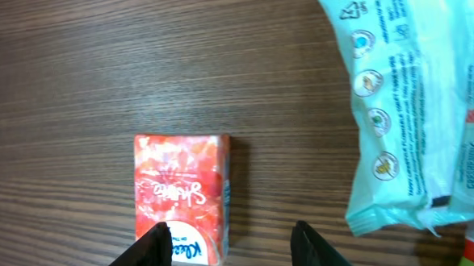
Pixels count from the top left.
In image pixel coordinates, with x growing rightward, does the teal packet at pixel (405,37) have a smaller x value than the red packet at pixel (182,190)?
[a] yes [b] no
=> b
If a divider is placed between the teal packet at pixel (405,37) and the red packet at pixel (182,190), on which side of it in the image does the teal packet at pixel (405,37) end up, right or left?
[a] left [b] right
=> b
